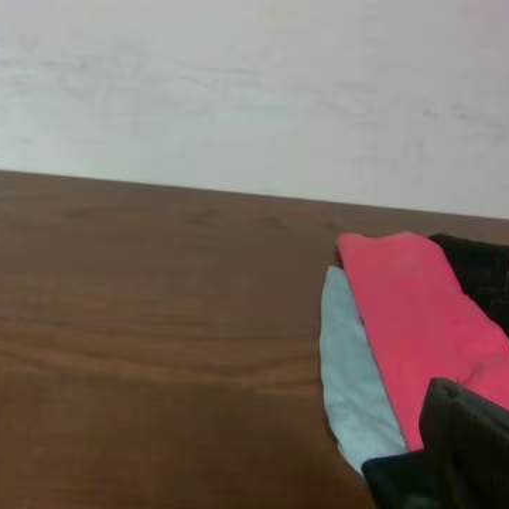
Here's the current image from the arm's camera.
Measure how far the fabric at pixel (433, 334) is from the gripper's fingertips. Reply in plain English.

It's 13.2 in.

